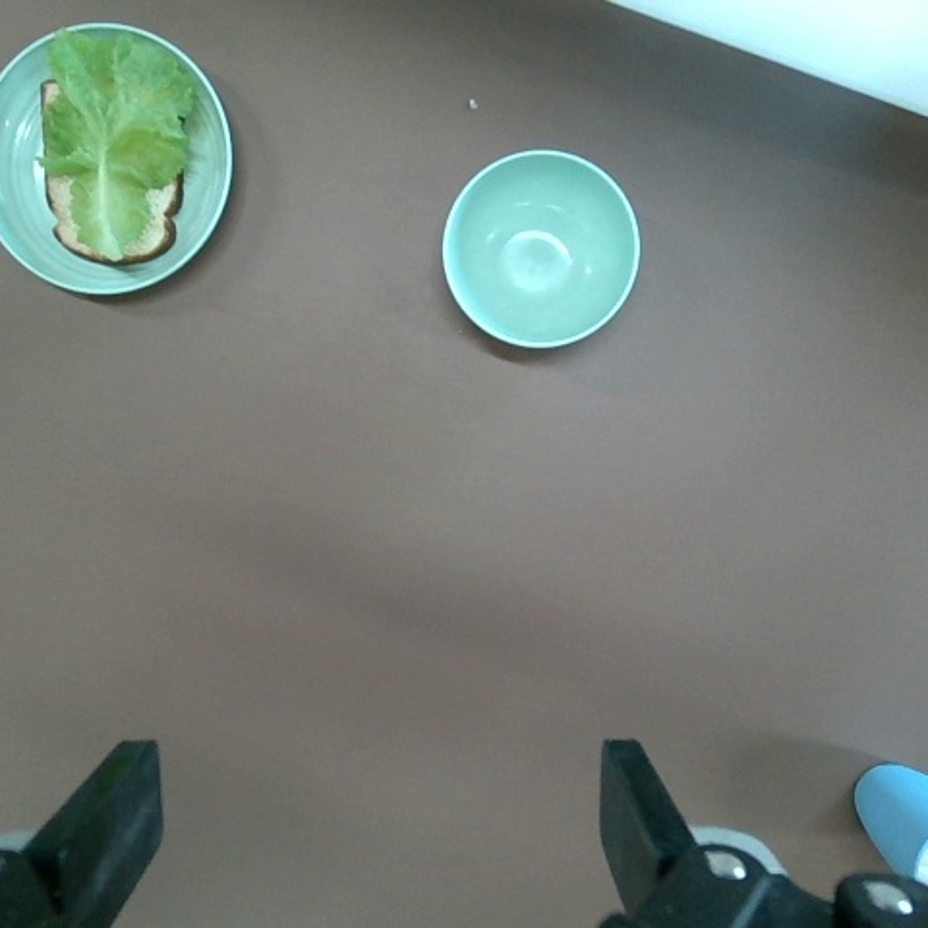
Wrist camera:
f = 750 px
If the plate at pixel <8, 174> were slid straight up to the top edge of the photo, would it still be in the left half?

Yes

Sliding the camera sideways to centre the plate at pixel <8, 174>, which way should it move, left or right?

Left

